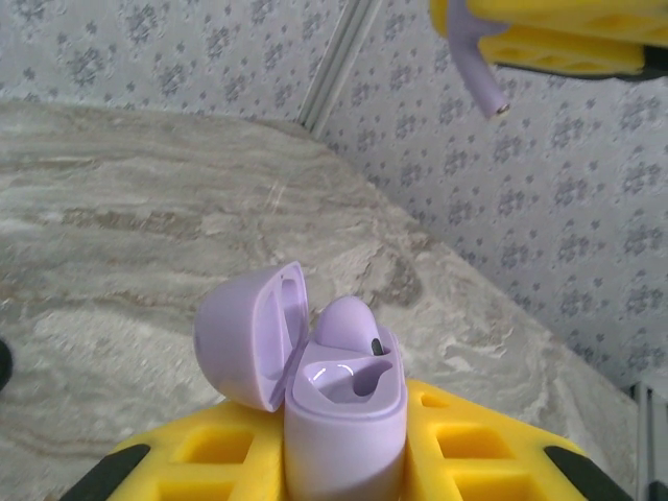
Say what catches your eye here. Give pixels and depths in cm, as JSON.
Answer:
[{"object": "open lilac charging case", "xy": [344, 407], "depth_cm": 6.2}]

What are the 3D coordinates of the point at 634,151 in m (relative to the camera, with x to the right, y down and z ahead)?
(0.405, -0.136, 0.556)

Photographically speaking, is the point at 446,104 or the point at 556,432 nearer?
the point at 556,432

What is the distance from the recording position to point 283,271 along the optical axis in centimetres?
8.3

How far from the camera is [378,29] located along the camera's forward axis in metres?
0.74

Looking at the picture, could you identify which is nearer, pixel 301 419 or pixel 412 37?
pixel 301 419

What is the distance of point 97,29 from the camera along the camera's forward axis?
0.48m

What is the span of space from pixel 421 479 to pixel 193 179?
471 millimetres

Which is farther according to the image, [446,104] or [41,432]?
[446,104]

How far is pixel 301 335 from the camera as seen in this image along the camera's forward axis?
0.09 m

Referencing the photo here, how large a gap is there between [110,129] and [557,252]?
2.121ft

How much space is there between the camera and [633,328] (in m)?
0.59

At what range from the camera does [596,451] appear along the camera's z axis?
0.42 meters

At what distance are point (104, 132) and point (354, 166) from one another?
472 millimetres

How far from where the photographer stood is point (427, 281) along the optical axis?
0.54m

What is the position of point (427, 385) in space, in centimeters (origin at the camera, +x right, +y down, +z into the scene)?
(1.8, 2.7, 8.3)

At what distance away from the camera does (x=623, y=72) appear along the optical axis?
115 millimetres

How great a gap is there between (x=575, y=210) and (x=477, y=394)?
362mm
